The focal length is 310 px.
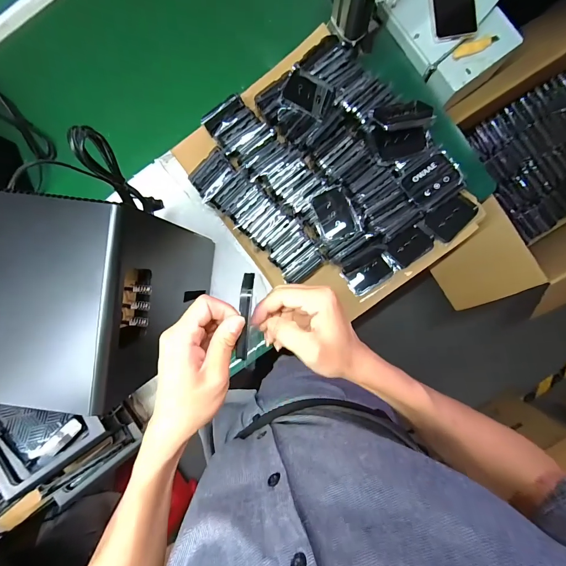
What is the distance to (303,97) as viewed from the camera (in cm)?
54.7

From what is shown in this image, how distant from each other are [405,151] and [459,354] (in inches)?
49.32

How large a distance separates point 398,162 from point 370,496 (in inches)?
19.91

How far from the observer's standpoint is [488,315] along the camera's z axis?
1346mm

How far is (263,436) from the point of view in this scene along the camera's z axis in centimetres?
32.3

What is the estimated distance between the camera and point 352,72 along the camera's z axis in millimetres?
539

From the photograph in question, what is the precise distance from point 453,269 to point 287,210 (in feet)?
1.551

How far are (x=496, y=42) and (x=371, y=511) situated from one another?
2.572 feet

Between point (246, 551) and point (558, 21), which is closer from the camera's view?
point (246, 551)

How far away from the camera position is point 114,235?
0.292 meters

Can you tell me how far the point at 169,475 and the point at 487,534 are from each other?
25.6cm

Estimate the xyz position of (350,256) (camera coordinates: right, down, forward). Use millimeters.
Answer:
(120, -47, 549)

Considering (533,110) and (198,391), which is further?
(533,110)

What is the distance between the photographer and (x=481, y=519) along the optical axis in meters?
0.187

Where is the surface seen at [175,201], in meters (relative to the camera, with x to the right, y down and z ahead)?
(-0.217, -0.164, 0.625)

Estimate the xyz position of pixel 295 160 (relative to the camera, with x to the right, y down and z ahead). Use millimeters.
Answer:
(23, -220, 561)

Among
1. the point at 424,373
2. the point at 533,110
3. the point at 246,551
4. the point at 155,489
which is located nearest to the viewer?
the point at 246,551

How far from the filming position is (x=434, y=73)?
2.003ft

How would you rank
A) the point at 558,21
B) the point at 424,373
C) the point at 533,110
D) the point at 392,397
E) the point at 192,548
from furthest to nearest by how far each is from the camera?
1. the point at 424,373
2. the point at 533,110
3. the point at 558,21
4. the point at 392,397
5. the point at 192,548

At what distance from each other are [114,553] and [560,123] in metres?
1.259

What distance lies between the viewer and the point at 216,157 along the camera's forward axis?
1.848ft

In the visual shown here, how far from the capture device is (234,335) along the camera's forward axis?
295mm

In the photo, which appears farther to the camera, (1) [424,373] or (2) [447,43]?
(1) [424,373]
